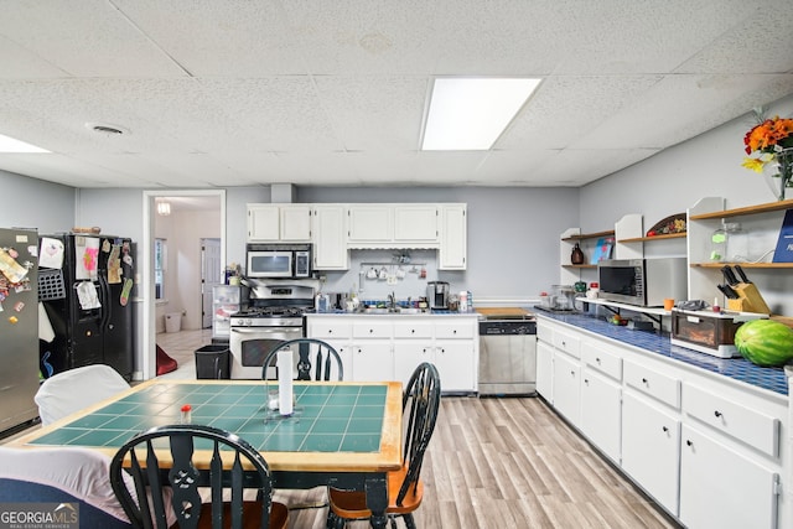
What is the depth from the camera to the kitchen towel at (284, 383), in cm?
164.3
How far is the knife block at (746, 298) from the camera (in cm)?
210.9
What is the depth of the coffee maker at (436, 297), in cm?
432.0
